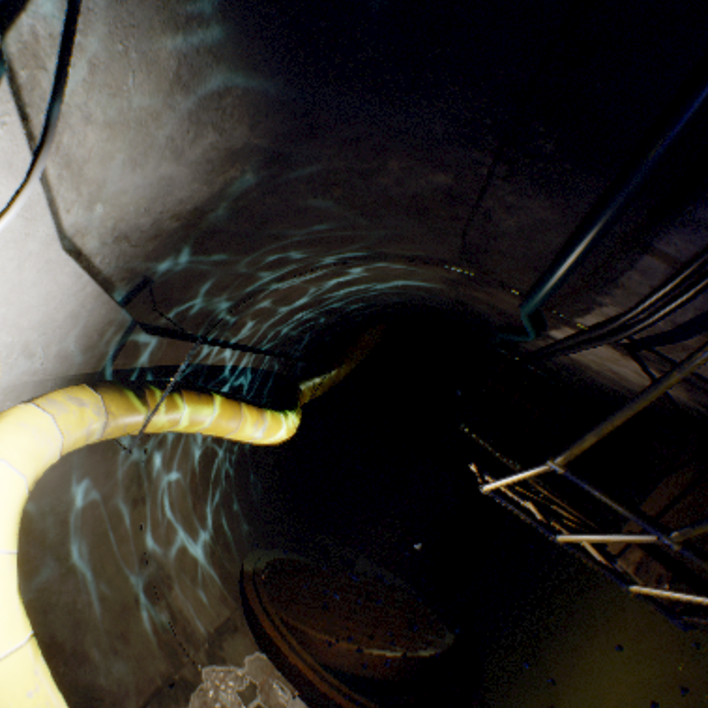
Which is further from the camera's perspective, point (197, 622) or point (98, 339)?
point (197, 622)

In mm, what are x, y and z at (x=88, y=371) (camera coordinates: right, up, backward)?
(-1828, -120, -3858)

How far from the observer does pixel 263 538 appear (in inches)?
340

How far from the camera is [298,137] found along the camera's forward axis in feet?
10.8

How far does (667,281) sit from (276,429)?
4005 millimetres

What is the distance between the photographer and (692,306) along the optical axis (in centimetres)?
364

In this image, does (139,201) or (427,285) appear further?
(427,285)

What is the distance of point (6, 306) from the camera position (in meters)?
2.80

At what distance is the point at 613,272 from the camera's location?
3749 millimetres

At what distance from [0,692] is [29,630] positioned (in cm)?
31

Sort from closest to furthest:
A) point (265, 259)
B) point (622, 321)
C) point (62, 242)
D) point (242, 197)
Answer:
point (62, 242), point (242, 197), point (622, 321), point (265, 259)

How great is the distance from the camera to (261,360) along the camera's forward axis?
24.0 feet

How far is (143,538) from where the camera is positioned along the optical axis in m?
5.58

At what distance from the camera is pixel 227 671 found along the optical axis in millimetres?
5715

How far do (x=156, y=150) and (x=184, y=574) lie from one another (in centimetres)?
470

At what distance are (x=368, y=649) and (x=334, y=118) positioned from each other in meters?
5.57

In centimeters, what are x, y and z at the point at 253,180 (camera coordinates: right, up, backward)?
(-62, 103, -357)

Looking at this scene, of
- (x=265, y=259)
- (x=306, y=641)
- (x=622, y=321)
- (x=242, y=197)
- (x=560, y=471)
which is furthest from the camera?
(x=306, y=641)

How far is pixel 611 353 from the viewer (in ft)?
18.0

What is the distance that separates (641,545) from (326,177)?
349 cm

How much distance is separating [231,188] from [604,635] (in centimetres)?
603

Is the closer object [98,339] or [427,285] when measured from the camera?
[98,339]

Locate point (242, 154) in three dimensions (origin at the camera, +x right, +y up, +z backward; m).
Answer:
(-0.64, 1.11, -3.31)
